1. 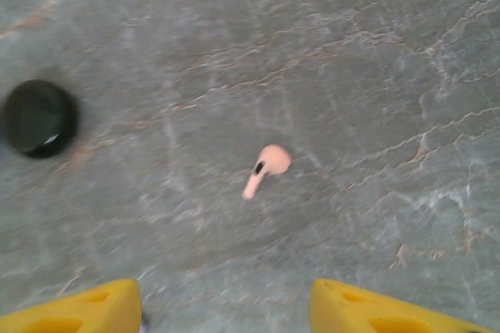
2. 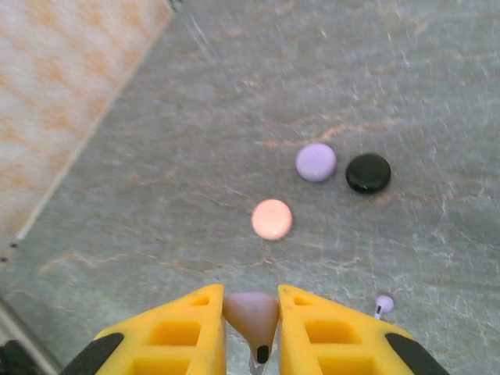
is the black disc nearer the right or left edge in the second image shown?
right
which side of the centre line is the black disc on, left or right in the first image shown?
left
